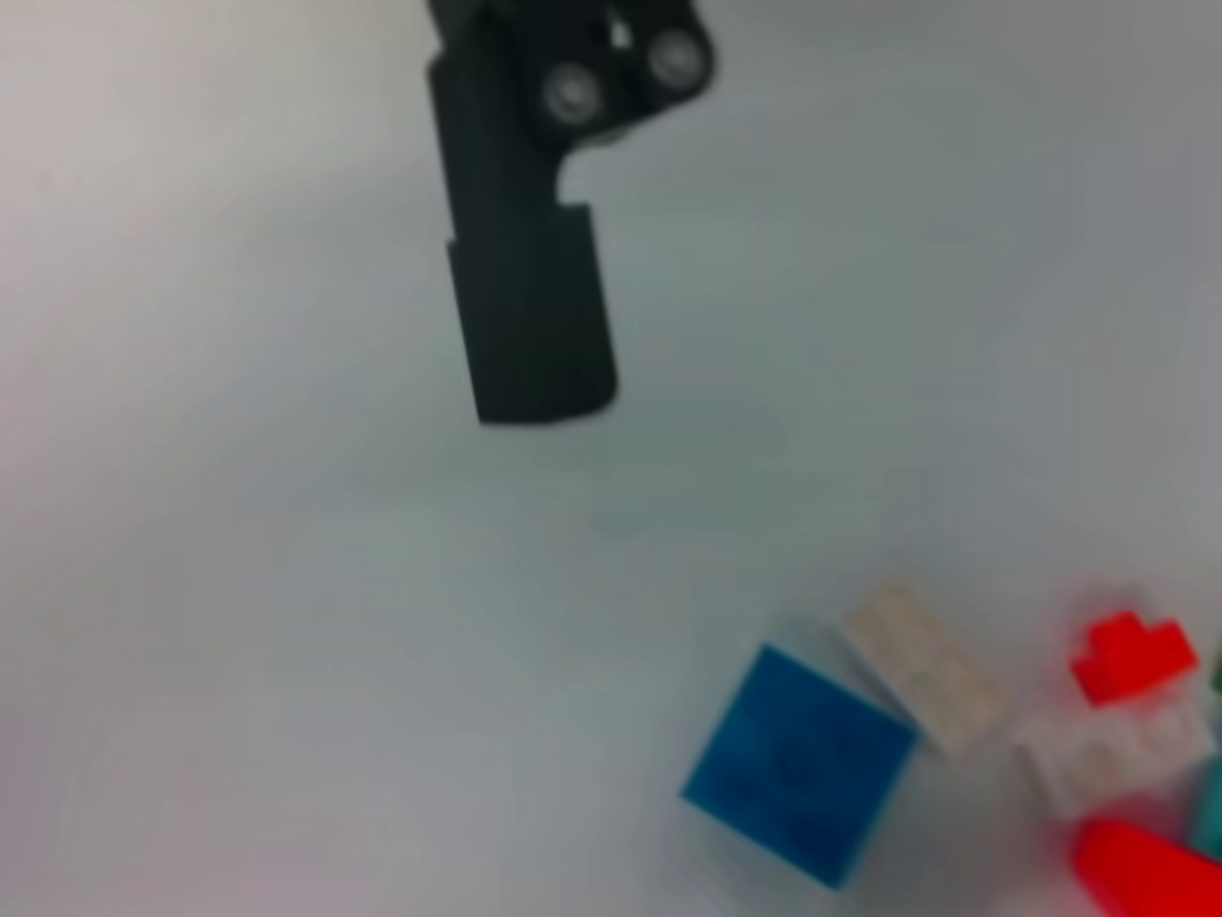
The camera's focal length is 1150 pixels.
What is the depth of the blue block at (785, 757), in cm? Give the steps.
Real span ≈ 3.2 cm
Edge pixels: (721, 721), (879, 811)
Span in pixels = √((879 − 721)² + (811 − 721)²) = 182 px
Depth = focal length × real span / span in pixels = 1150 × 3.2 / 182 = 20.2 cm
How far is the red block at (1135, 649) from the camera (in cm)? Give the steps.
Real span ≈ 2.0 cm
Edge pixels: (1077, 676), (1181, 629)
Span in pixels = √((1181 − 1077)² + (676 − 629)²) = 114 px
Depth = focal length × real span / span in pixels = 1150 × 2.0 / 114 = 20.2 cm
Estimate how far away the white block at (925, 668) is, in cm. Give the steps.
Real span ≈ 3.2 cm
Edge pixels: (869, 603), (982, 735)
Span in pixels = √((982 − 869)² + (735 − 603)²) = 174 px
Depth = focal length × real span / span in pixels = 1150 × 3.2 / 174 = 21.1 cm
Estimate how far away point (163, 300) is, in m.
0.24
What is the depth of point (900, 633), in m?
0.23
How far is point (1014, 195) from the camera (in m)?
0.25
